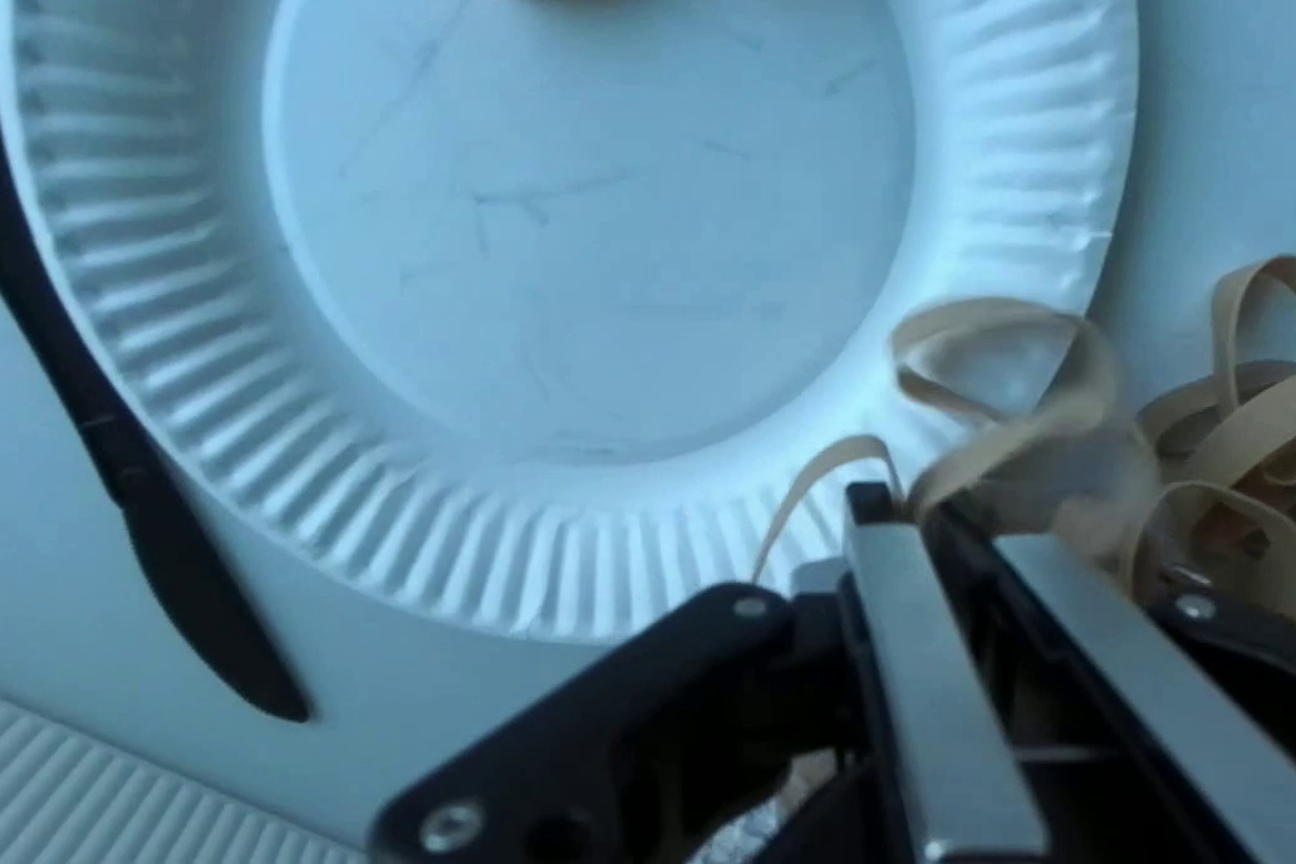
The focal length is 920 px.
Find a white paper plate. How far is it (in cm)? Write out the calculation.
Position in the image: (497, 250)
Edges: (64, 300), (1088, 300)
Size in pixels = 1088 - 64 = 1024 px
Real size ≈ 22.0 cm
Distance = focal length × real size / size in pixels = 920 × 22.0 / 1024 = 19.8 cm
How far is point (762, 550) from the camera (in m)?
0.223
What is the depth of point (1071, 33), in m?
0.197
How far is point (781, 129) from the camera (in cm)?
20.3
